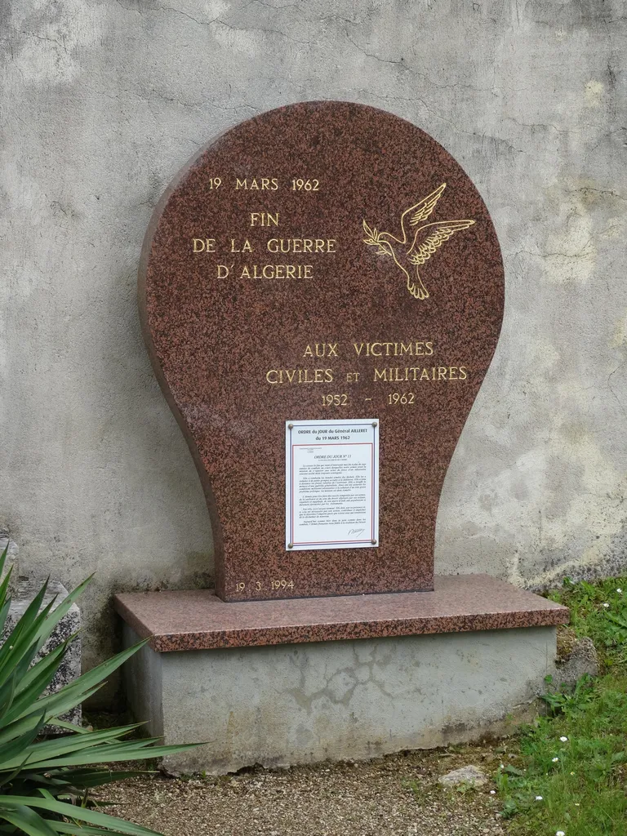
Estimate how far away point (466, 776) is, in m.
3.658
